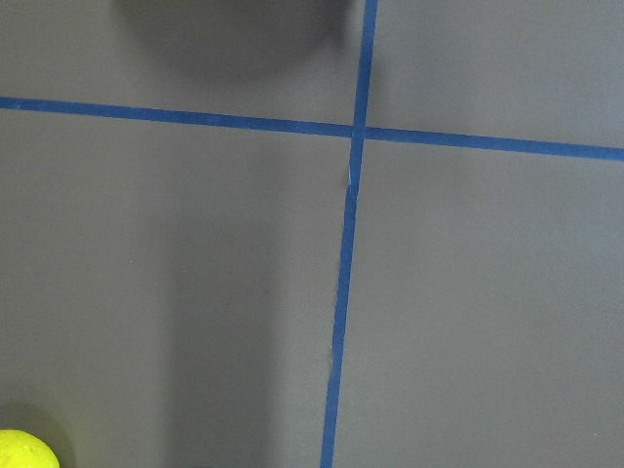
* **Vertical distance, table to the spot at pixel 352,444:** 0.0cm
